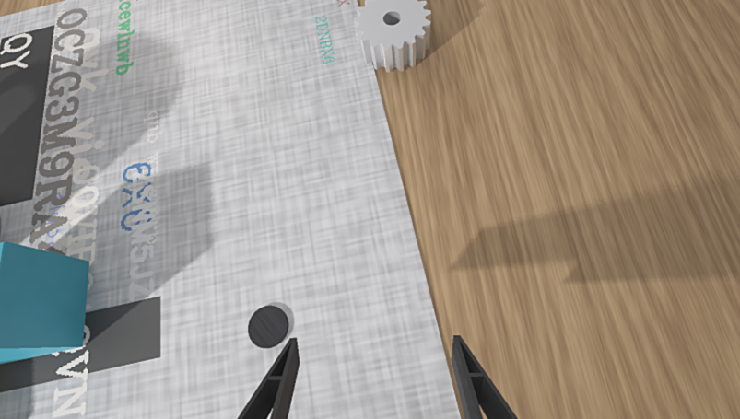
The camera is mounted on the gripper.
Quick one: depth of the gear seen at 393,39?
0.227 m, roughly.
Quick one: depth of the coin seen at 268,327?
0.198 m, roughly.
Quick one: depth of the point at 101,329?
0.211 m, roughly.
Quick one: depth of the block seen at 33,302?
0.187 m, roughly.
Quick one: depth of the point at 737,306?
0.176 m, roughly.
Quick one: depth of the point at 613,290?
0.185 m, roughly.
